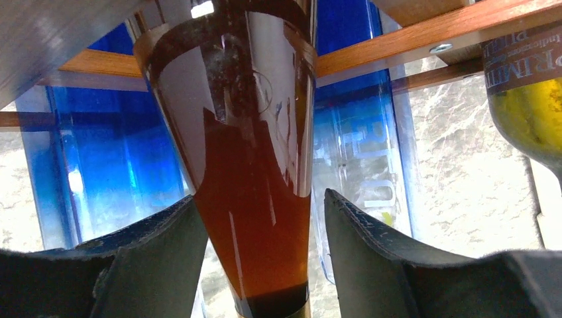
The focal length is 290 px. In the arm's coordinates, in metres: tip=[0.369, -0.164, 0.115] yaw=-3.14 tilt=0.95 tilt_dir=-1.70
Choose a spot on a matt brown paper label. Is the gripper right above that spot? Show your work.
Matt brown paper label: at (523, 53)
Spot straight below the gripper: (268, 194)
Offset right in the picture ≈ 0.093 m
Offset up in the picture ≈ 0.060 m
Picture right, in the arm's axes = (cos(yaw), sin(yaw)) = (cos(-3.14), sin(-3.14)) = (-1.000, -0.002)
Picture up, in the arm's axes = (-sin(yaw), cos(yaw)) = (0.002, -1.000)
Move = offset right × picture right + offset up × picture up = 0.093 × (-1.000, -0.002) + 0.060 × (0.002, -1.000) = (-0.093, -0.060) m
Goal = tip + move = (0.369, -0.164) + (-0.093, -0.060) = (0.276, -0.224) m
Length of the move = √((-0.093)² + (-0.060)²) = 0.111 m
Lined up (within 0.02 m)? 0.111 ≥ 0.02, so no
